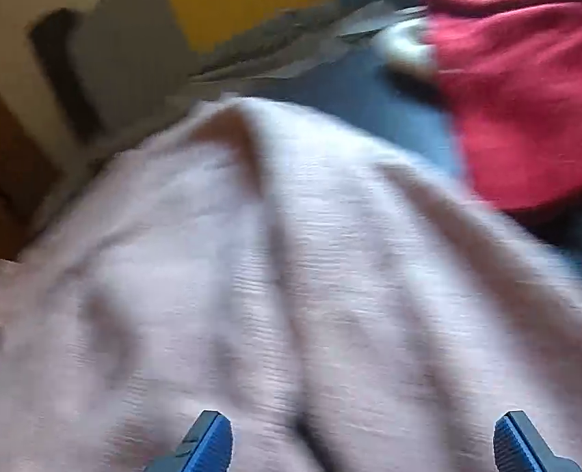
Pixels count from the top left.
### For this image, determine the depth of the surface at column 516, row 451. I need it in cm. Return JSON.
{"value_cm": 8.2}

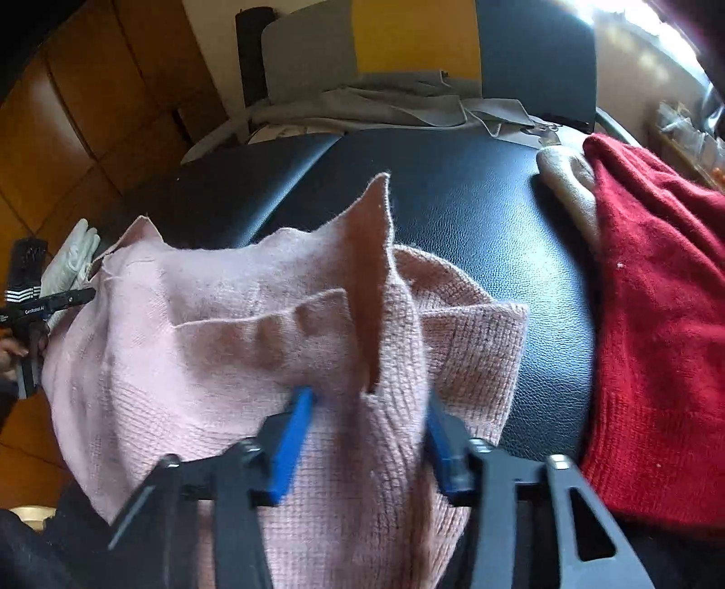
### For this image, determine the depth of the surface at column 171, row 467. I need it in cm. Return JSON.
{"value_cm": 6.2}

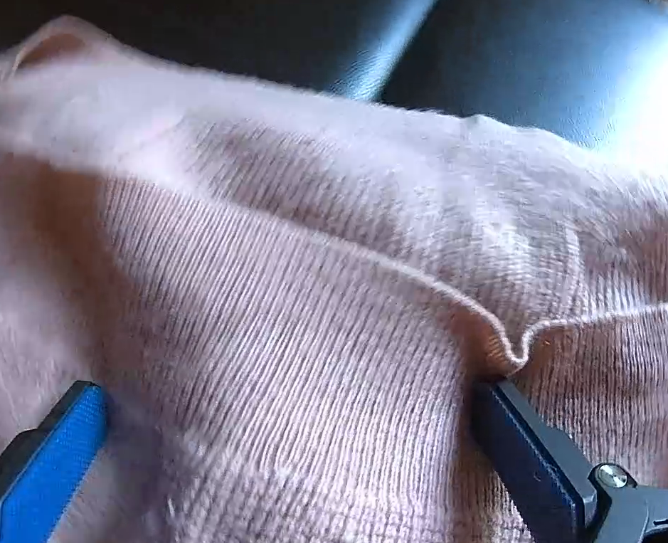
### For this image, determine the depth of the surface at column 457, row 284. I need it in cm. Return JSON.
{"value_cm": 11.1}

